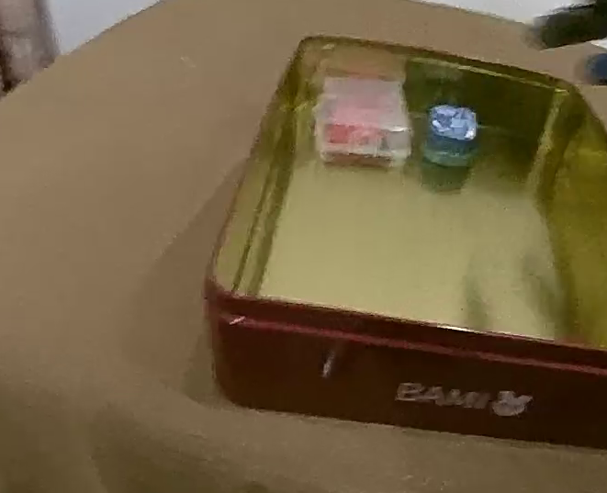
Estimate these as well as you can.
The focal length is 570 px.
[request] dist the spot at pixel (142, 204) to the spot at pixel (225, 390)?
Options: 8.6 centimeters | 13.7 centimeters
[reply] 13.7 centimeters
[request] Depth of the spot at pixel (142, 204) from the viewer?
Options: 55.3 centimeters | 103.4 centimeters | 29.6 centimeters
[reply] 29.6 centimeters
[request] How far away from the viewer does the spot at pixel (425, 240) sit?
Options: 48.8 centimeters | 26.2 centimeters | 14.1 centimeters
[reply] 26.2 centimeters
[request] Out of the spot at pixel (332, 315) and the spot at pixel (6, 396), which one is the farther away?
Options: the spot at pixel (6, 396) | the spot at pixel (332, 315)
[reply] the spot at pixel (6, 396)
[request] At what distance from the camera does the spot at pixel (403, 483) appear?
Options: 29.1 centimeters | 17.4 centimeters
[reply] 17.4 centimeters
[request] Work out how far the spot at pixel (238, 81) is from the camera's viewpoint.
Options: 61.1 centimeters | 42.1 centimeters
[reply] 42.1 centimeters
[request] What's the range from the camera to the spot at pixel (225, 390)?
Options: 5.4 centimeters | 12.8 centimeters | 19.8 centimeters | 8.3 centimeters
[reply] 19.8 centimeters
